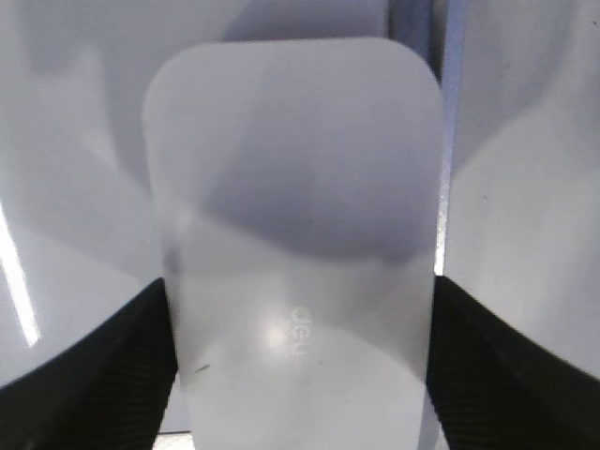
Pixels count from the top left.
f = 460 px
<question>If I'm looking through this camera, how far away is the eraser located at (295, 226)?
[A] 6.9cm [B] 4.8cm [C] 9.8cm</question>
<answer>C</answer>
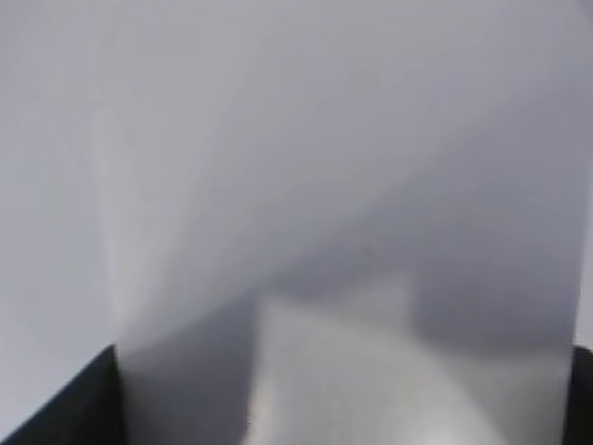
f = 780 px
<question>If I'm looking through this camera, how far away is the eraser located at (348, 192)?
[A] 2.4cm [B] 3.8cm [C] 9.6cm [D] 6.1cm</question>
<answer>C</answer>
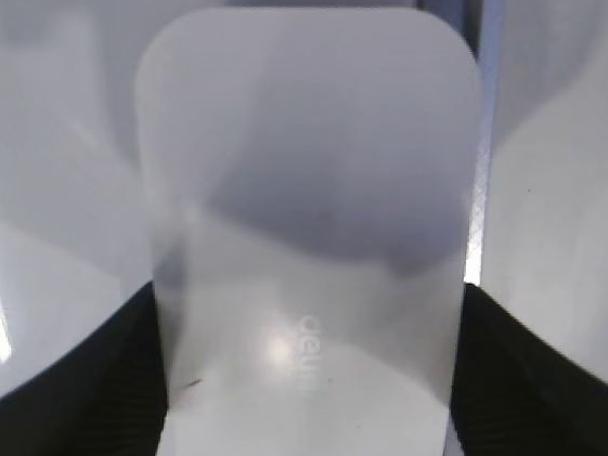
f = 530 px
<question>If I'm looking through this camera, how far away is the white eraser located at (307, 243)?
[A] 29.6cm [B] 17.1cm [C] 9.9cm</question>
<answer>C</answer>
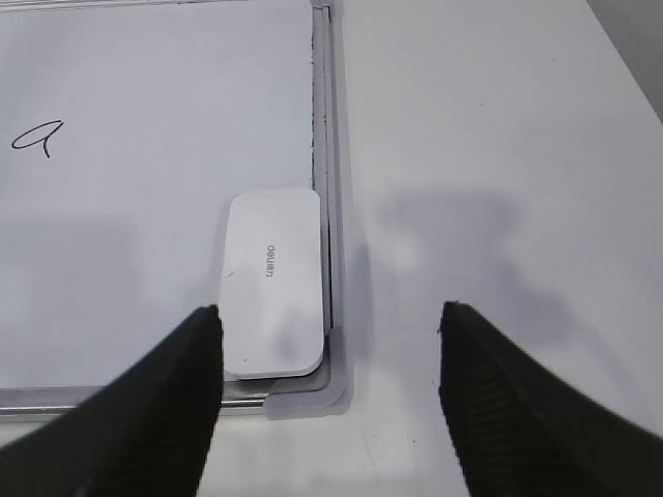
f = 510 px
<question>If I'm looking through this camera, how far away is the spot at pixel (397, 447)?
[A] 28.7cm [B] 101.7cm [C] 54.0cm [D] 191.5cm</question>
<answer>A</answer>
